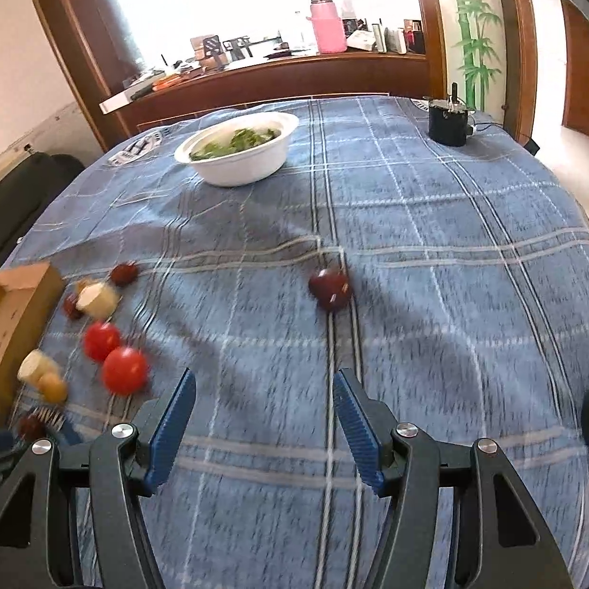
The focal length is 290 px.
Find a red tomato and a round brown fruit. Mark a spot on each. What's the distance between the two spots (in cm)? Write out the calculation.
Red tomato: at (126, 368), depth ≈ 17.6 cm
Round brown fruit: at (330, 286), depth ≈ 18.2 cm
Gap across the image ≈ 14.3 cm
Depth gap = 18.2 - 17.6 = 0.6 cm
Distance = √(gap across the image² + depth gap²) = √(14.3² + 0.6²) = 14.3 cm
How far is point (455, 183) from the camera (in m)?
0.239
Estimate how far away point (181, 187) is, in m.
0.350
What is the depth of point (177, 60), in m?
0.803
